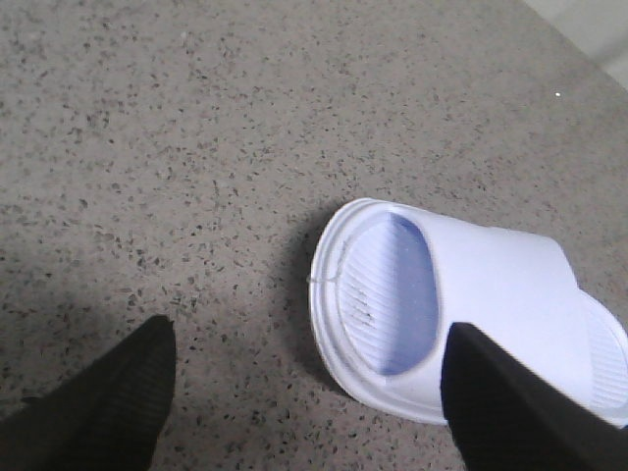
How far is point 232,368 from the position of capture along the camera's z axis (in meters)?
0.183

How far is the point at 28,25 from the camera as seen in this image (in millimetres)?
186

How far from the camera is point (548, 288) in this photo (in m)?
0.222

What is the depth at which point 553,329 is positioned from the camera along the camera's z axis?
21.2 centimetres

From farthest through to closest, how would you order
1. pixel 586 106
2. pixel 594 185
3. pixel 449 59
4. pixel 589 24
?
pixel 589 24, pixel 586 106, pixel 594 185, pixel 449 59

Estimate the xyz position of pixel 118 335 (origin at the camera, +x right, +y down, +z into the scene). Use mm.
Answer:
(-66, 40, 164)

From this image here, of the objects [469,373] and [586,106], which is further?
[586,106]

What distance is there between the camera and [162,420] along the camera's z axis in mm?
104

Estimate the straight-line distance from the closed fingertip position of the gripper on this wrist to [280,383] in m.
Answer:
0.084

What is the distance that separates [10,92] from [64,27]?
0.126 ft

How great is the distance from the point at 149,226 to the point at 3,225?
0.151 ft

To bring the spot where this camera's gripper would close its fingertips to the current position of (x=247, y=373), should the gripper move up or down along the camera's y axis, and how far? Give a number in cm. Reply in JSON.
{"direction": "down", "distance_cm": 2.7}

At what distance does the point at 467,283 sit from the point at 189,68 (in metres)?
0.156

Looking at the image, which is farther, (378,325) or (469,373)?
(378,325)

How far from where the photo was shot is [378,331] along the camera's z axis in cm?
20.5

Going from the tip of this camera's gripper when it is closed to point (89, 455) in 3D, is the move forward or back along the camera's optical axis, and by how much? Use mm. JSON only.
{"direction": "back", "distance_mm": 46}

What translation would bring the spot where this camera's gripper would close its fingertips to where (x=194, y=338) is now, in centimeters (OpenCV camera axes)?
(-4.4, 1.2, 6.2)

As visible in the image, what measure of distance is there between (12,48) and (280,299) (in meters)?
0.139

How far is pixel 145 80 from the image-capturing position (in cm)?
20.6

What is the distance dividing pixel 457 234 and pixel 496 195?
122mm

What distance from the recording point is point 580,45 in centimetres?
54.3

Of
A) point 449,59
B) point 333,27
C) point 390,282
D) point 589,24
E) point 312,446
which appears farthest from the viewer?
point 589,24

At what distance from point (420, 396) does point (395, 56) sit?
219 millimetres

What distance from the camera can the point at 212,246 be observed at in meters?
0.196

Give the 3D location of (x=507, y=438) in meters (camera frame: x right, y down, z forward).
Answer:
(0.034, 0.039, 0.085)

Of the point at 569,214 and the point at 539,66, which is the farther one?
the point at 539,66

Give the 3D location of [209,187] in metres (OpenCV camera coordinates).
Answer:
(-0.045, -0.012, 0.205)
